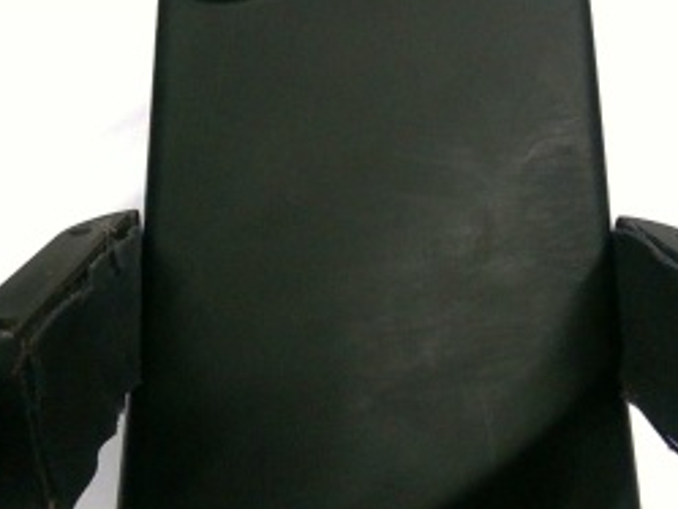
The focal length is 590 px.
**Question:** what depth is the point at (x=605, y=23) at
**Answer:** roughly 24.2 cm

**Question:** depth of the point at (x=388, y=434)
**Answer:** roughly 8.1 cm

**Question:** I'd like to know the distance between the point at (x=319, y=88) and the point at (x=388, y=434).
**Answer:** roughly 5.1 cm

